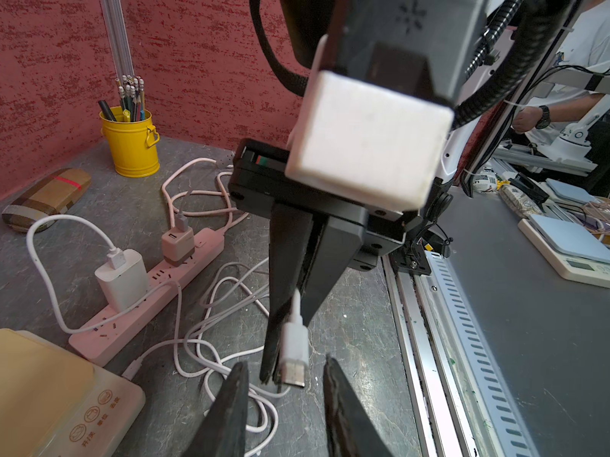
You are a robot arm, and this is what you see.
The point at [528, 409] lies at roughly 14 inches from the camera.
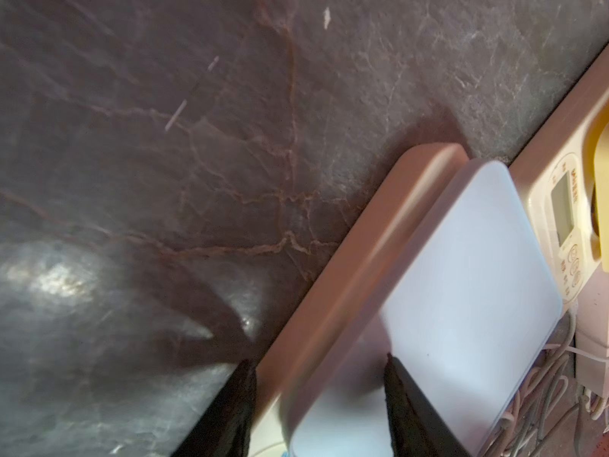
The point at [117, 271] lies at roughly 3 inches from the camera.
